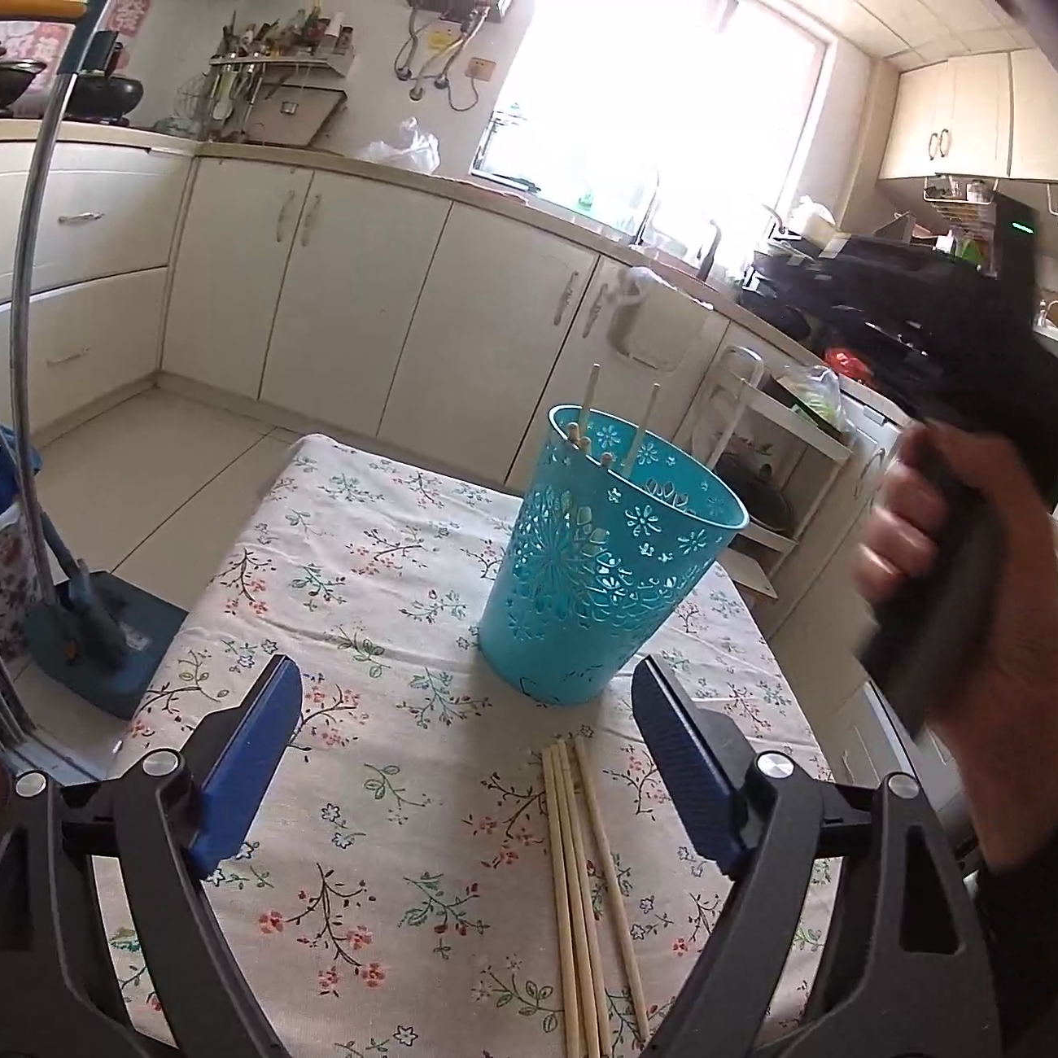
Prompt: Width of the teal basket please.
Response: Around 10.7 centimetres, I'd say.

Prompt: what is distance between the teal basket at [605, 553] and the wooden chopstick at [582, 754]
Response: Around 13.0 centimetres, point to point.

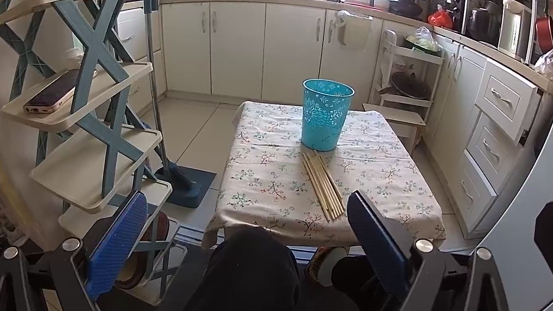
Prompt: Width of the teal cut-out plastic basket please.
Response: Around 11.2 centimetres, I'd say.

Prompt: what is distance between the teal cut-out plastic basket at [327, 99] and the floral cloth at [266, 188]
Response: Around 24.6 centimetres, point to point.

